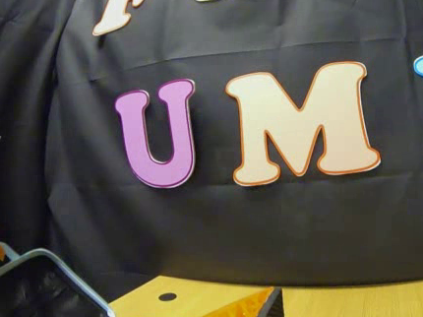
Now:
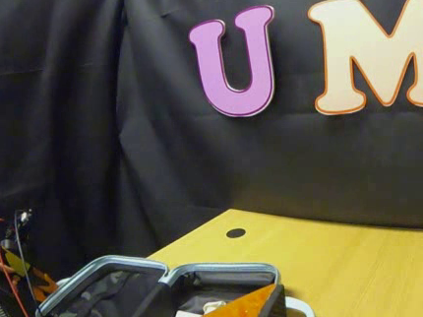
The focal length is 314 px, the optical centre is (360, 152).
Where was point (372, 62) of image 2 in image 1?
[284, 135]
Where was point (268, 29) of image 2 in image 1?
[188, 102]
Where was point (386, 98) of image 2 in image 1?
[298, 169]
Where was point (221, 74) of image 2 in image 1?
[145, 145]
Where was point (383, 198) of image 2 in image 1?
[303, 260]
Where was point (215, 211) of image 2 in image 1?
[145, 277]
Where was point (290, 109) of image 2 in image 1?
[210, 181]
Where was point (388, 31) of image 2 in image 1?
[298, 105]
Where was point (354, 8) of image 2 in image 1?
[268, 83]
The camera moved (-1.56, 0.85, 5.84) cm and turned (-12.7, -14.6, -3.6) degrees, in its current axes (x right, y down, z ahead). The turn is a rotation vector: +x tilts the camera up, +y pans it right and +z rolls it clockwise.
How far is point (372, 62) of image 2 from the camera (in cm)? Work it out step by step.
Same point in image 1: (284, 135)
Lens distortion: too large to triangulate
Depth by eye ≈ 70.5 cm
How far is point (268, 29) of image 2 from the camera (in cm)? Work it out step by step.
Same point in image 1: (188, 102)
Lens distortion: too large to triangulate
Depth by eye ≈ 74.3 cm
